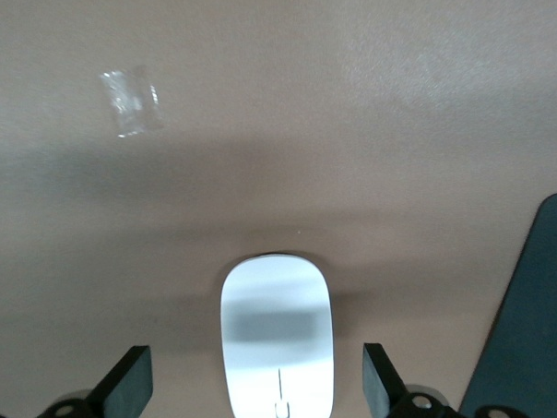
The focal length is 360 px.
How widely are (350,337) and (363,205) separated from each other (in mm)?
80

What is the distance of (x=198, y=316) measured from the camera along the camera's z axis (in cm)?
20.4

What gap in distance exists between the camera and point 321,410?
0.201 meters

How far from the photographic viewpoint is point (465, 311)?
0.202 metres

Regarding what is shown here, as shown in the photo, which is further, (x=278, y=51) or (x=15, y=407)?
(x=15, y=407)

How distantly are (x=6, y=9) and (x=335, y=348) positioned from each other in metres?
0.238

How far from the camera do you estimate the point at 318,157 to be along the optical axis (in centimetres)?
18.1

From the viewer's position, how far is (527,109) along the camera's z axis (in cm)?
17.6

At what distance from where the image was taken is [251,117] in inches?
6.95

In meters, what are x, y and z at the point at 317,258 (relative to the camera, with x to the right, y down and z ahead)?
(0.021, 0.027, 0.195)

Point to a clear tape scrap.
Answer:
(132, 101)

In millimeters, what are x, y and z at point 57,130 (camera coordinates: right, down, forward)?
(-110, -39, 177)

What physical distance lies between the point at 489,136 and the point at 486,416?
5.33 inches

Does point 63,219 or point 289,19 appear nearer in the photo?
point 289,19

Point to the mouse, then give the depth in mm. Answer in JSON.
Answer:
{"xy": [277, 341], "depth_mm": 189}

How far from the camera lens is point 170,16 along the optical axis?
165 millimetres

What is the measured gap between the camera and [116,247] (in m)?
0.192

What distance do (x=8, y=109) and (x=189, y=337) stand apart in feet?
0.494
